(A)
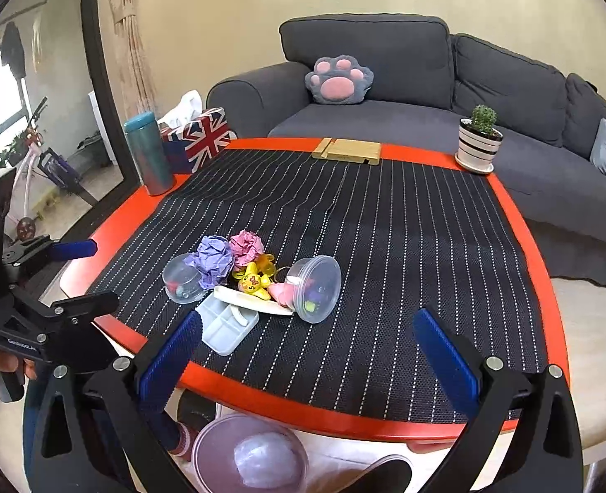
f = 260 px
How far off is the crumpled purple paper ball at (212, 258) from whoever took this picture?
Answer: 23.4 cm.
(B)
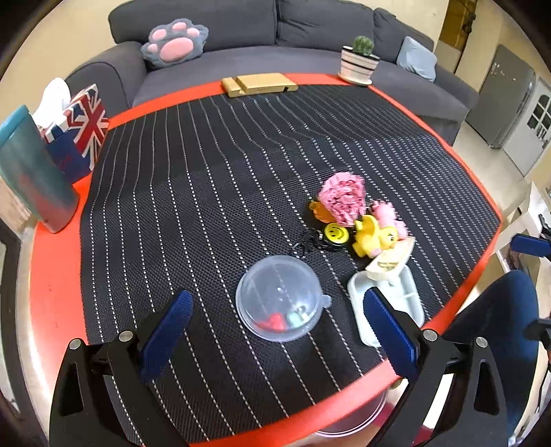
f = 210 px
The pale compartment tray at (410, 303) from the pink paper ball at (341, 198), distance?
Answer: 10.2 cm.
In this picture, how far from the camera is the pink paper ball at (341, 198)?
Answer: 14.7 cm.
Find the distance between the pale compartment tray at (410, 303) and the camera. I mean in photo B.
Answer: 14.0 cm.
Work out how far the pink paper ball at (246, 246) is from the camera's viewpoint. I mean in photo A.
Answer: 25.5 cm.
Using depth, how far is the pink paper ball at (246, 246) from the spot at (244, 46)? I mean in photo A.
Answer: 125.8 cm.
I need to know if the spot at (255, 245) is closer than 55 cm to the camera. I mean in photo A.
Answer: Yes.
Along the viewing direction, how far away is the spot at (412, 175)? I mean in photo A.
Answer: 40.6 cm.
